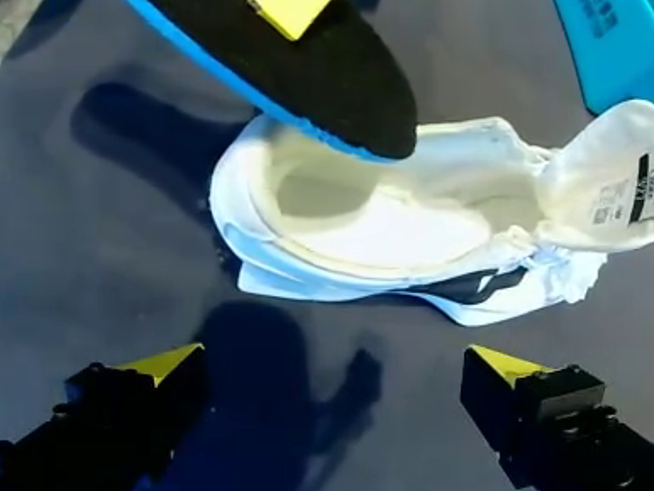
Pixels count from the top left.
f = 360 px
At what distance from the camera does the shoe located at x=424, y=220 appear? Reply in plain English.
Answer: The z-distance from the camera to the shoe located at x=424, y=220 is 22.0 centimetres.
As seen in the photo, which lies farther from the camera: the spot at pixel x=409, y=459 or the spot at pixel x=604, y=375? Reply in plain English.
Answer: Of the spot at pixel x=409, y=459 and the spot at pixel x=604, y=375, the one sitting further away is the spot at pixel x=604, y=375.
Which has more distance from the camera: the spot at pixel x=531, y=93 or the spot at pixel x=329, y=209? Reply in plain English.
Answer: Of the spot at pixel x=329, y=209 and the spot at pixel x=531, y=93, the more distant from the viewpoint is the spot at pixel x=531, y=93.
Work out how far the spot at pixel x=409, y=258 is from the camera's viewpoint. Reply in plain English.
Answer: The range from the camera to the spot at pixel x=409, y=258 is 22.0 centimetres.
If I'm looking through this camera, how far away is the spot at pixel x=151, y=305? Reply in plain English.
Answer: The image puts the spot at pixel x=151, y=305 at a depth of 21.1 centimetres.
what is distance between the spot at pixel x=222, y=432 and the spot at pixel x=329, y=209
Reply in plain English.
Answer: A string stretched from the spot at pixel x=222, y=432 to the spot at pixel x=329, y=209 would measure 16.1 centimetres.
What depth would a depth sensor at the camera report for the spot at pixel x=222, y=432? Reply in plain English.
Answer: The camera depth at the spot at pixel x=222, y=432 is 20.5 centimetres.
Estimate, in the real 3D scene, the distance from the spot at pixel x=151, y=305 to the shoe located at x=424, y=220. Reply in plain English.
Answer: The spot at pixel x=151, y=305 and the shoe located at x=424, y=220 sit about 18.5 centimetres from each other.
